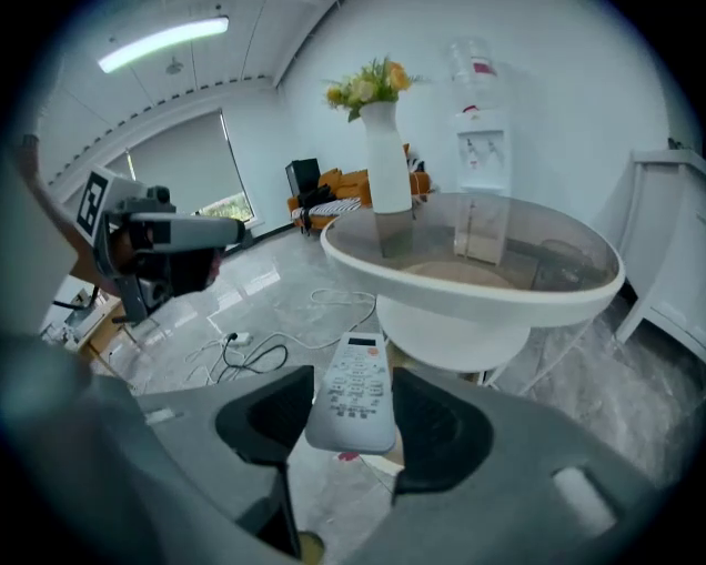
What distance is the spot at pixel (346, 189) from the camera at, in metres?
approximately 1.69m
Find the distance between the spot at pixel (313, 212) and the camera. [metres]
approximately 1.60m
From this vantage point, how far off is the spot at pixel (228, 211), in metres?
approximately 2.43m
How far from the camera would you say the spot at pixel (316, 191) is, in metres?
approximately 1.69m
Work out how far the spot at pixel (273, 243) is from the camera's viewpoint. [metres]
approximately 2.35m
